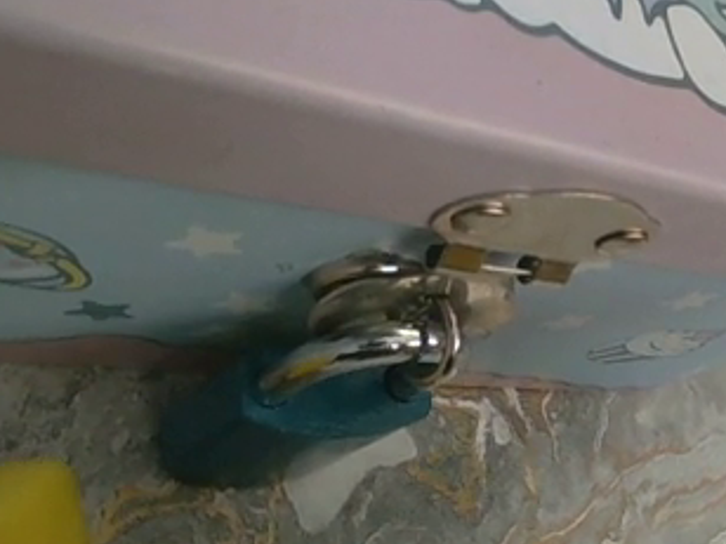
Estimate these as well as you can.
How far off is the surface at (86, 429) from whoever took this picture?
The depth is 11.8 cm.

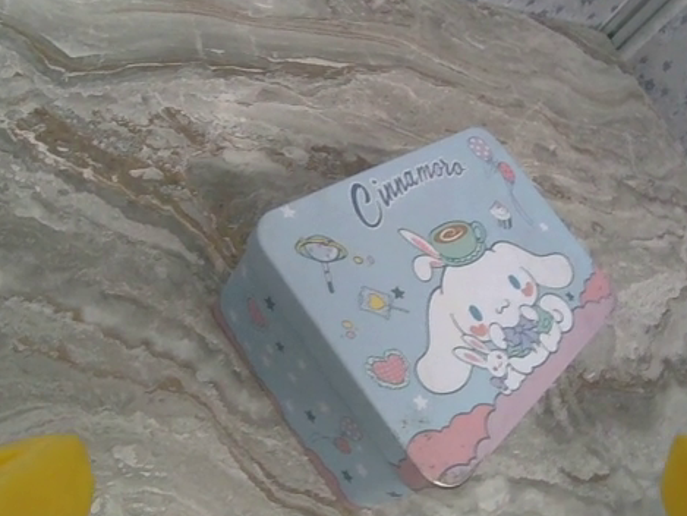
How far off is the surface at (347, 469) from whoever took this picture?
The depth is 24.8 cm.

